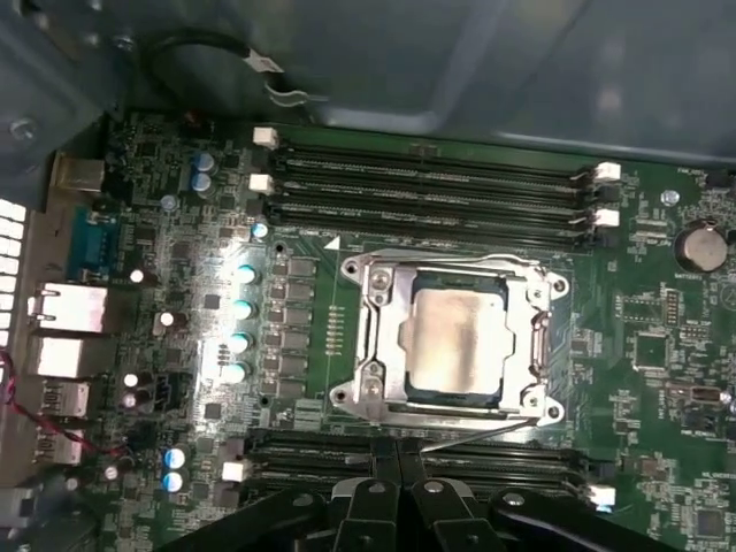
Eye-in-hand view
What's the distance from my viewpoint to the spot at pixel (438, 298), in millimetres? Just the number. 195
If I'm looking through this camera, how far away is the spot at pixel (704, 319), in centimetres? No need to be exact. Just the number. 21
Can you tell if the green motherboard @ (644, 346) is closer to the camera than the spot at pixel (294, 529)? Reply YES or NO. NO
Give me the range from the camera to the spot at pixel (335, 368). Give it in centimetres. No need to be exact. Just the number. 20
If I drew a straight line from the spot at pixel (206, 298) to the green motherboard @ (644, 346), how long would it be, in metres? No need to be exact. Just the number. 0.20
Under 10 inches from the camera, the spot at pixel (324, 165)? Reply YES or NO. YES
